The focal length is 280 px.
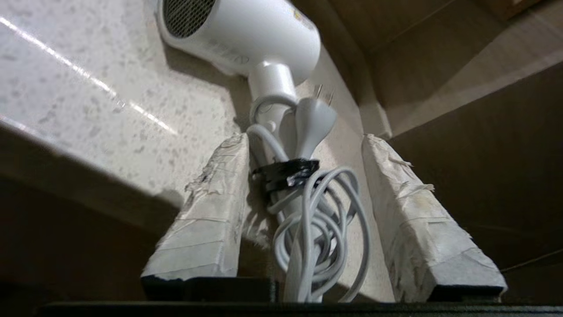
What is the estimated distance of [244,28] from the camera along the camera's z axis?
19.6 cm

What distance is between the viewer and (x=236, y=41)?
0.655ft

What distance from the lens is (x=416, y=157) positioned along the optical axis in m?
0.555
